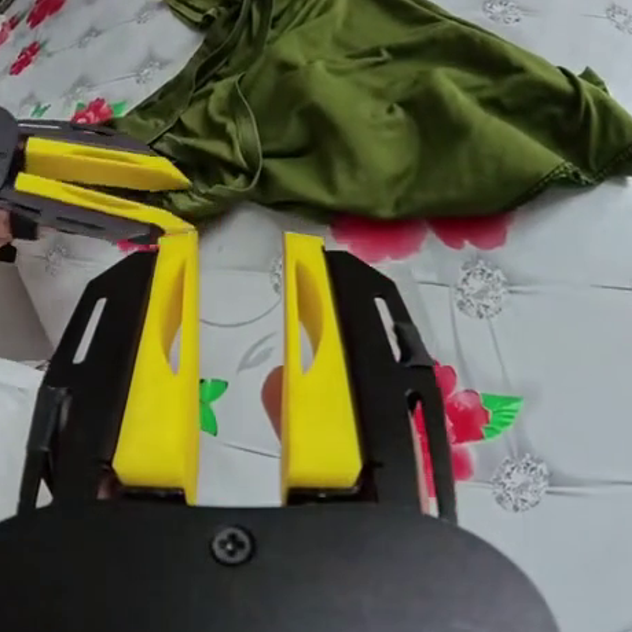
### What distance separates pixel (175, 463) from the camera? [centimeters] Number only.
6.3

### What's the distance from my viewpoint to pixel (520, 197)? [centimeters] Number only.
22.7

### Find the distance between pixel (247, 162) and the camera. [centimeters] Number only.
26.5

